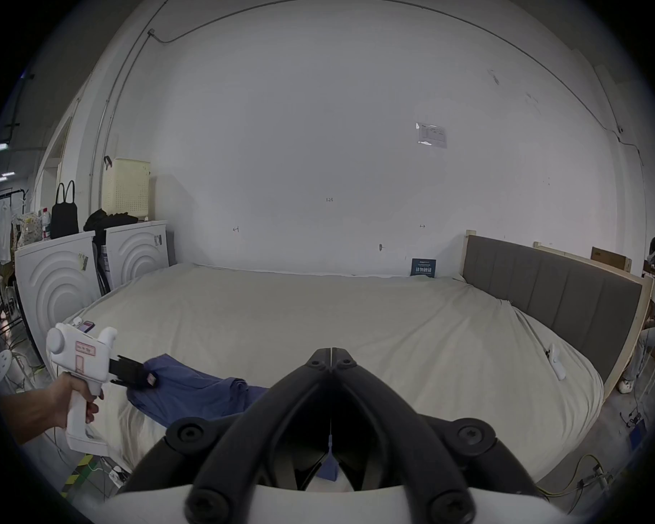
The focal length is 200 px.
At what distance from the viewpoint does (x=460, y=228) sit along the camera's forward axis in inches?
47.57

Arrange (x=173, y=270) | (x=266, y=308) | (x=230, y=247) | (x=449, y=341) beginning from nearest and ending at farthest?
1. (x=449, y=341)
2. (x=266, y=308)
3. (x=173, y=270)
4. (x=230, y=247)

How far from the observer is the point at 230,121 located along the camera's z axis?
1.163m

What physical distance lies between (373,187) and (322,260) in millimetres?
574

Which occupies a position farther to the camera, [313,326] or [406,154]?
[406,154]

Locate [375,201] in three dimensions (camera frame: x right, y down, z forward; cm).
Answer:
(30.0, -38.4, 122.8)

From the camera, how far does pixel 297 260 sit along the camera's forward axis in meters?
1.337

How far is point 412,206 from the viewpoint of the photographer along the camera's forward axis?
1.215 metres

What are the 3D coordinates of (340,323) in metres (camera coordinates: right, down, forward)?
(0.043, 0.206, 0.666)

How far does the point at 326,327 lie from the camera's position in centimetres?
63.8

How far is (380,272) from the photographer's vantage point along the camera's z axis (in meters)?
1.316

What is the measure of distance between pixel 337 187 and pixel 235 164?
2.411 ft

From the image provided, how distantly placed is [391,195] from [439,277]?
0.618 m

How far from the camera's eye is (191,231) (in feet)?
4.466

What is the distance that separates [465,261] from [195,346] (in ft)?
4.834

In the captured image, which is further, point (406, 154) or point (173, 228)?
point (173, 228)

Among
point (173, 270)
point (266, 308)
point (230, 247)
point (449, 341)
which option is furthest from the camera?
point (230, 247)

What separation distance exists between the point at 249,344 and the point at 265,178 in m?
1.082

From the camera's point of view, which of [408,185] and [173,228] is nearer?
[408,185]

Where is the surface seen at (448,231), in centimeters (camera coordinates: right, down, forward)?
(82.0, -20.8, 122.3)

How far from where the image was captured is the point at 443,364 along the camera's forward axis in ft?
1.418

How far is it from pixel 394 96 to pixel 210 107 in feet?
4.566

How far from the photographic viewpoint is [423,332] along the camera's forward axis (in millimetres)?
582
